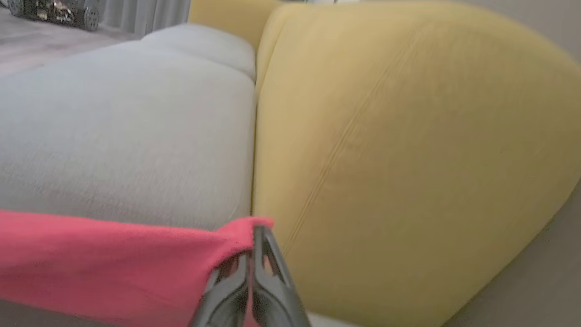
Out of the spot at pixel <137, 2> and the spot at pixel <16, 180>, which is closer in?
the spot at pixel <16, 180>
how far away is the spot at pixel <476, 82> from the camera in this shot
~32.2 cm
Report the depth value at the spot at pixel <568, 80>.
~34.8 cm
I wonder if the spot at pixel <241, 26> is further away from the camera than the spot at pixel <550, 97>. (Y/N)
Y
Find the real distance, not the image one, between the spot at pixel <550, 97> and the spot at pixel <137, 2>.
~364.7 cm
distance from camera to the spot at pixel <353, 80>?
~35.2 cm
